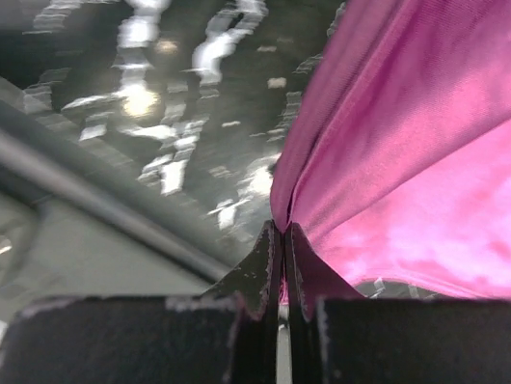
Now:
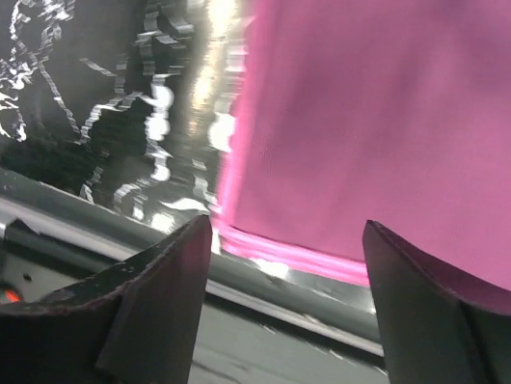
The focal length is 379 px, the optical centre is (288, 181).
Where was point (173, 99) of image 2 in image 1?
[169, 2]
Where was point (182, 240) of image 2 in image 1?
on the gripper
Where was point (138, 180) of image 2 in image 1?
[108, 90]
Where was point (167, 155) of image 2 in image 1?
[148, 66]
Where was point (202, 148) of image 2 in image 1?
[190, 65]
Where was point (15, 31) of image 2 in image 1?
out of view
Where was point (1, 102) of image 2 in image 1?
out of view
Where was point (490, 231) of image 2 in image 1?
hidden
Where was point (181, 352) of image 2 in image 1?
on the gripper
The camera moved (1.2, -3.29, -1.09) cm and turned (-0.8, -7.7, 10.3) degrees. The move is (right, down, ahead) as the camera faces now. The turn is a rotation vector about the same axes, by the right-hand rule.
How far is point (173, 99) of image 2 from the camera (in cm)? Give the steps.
In image 1: (169, 2)
Lens distortion: small
Without the rotation = (169, 2) rotated by (0.8, 7.7, -10.3) degrees = (193, 21)
Disparity in y = 21 − 99 = -78 px
Pixels from centre = 21 − 181 = -160 px
Depth = (focal length × move down − pixels from centre × move ahead) / disparity = (379 × (-3.29) − (-160) × (-1.09)) / (-78) = (-1246.91 − 174.4) / (-78) = -1421.31 / (-78) = 18.2 cm
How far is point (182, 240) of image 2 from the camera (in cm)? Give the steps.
In image 1: it moves with the camera, so can't triangulate
Depth ≈ 11.8 cm
